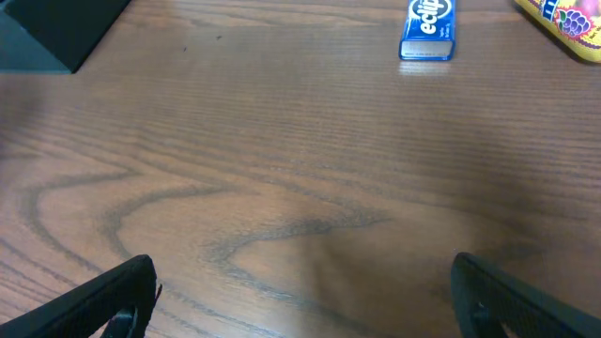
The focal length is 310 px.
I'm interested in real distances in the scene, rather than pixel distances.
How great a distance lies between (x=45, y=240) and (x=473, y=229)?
0.30 m

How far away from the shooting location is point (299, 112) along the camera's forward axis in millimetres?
241

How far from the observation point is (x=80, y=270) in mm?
213

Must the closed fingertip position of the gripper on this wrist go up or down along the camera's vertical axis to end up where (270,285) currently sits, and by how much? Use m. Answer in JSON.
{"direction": "down", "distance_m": 0.035}

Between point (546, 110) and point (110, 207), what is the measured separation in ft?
1.04

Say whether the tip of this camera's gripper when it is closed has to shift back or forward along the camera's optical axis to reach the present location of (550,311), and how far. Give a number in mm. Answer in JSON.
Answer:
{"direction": "back", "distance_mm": 32}

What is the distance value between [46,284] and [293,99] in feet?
0.74

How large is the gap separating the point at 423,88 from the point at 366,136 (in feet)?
0.19

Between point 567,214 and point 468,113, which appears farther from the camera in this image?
point 468,113

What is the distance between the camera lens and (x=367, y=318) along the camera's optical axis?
0.531 feet

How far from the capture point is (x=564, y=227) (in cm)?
16.3

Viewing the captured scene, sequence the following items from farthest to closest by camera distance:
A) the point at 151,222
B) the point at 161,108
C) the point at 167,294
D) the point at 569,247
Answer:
the point at 161,108, the point at 151,222, the point at 167,294, the point at 569,247

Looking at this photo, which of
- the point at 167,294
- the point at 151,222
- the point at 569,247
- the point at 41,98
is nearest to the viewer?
the point at 569,247

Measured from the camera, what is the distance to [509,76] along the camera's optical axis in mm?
216

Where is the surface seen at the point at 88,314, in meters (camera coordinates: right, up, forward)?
(-0.049, -0.034, 0.070)

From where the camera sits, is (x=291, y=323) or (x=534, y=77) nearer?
(x=291, y=323)

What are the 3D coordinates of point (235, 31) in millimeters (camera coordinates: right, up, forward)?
(-64, 140, 311)

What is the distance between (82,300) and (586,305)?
20.5 centimetres

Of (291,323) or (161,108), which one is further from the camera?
(161,108)

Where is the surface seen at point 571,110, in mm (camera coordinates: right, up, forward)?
(176, 37, 194)

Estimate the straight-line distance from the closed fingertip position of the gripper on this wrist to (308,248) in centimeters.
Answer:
9.4

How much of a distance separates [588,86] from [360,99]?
14.8 cm

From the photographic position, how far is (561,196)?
0.560 feet

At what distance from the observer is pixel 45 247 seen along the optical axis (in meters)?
0.23

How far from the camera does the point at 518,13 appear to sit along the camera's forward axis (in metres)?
0.24

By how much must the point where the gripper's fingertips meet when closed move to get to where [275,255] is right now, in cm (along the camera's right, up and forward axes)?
(-1.4, -2.0, 9.4)

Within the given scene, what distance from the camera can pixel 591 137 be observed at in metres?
0.18
